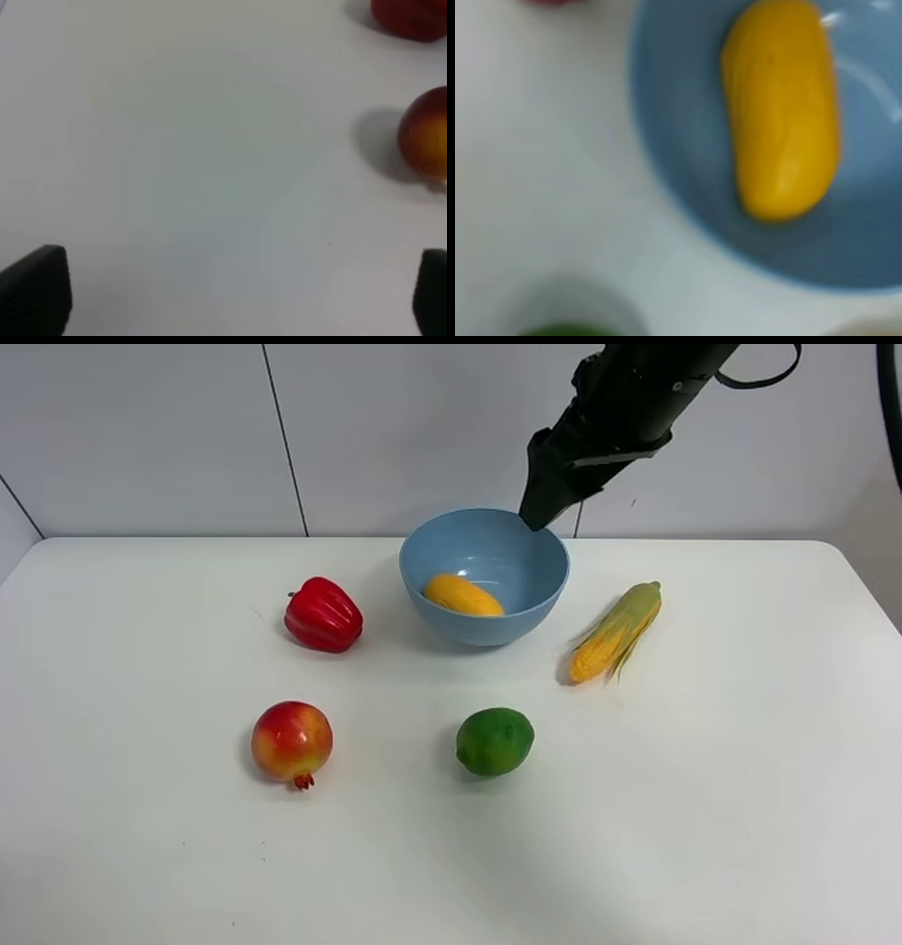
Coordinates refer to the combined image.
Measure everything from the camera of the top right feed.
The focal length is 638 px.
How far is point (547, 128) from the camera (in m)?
0.35
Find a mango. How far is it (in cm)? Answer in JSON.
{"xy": [780, 103], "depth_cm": 28.3}
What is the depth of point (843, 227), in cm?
31.7
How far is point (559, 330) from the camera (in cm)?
31.5
